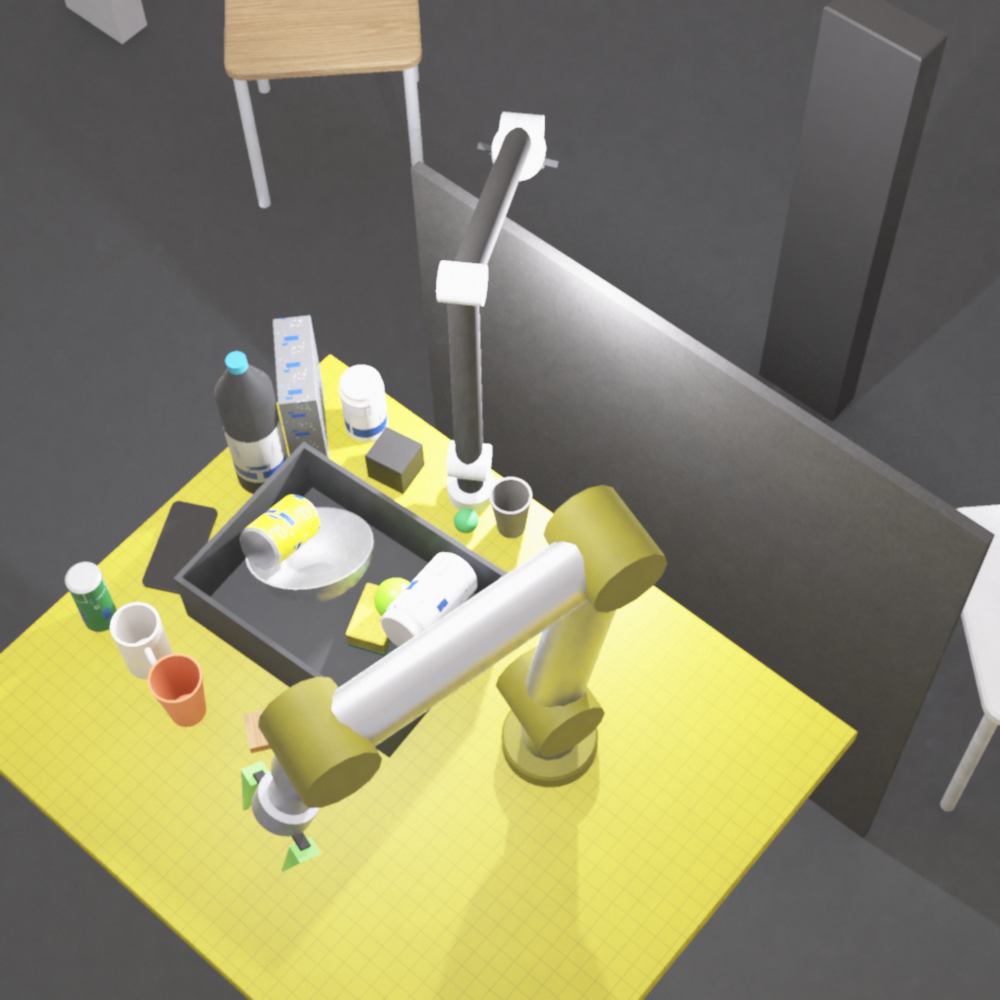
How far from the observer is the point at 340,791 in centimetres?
217.9

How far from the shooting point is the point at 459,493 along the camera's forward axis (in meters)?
2.84

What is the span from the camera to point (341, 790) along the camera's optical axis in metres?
2.18

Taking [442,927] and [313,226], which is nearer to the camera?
[442,927]

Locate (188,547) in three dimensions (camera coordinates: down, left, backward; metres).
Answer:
(0.075, 0.490, -2.827)

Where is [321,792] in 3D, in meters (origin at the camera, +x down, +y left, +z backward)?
(0.350, 0.213, -2.150)

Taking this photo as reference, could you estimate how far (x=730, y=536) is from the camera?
302.9 cm

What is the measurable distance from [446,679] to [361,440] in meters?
0.83

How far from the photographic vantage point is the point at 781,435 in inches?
106.25

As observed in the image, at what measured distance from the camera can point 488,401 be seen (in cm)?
331.0

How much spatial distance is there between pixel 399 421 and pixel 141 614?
0.55m

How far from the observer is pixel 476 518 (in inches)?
110.92

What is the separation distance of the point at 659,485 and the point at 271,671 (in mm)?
774

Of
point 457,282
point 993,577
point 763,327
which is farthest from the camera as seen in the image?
point 763,327

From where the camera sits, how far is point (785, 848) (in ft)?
11.50

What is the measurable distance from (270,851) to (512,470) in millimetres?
1096

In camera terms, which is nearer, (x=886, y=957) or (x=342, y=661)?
(x=342, y=661)
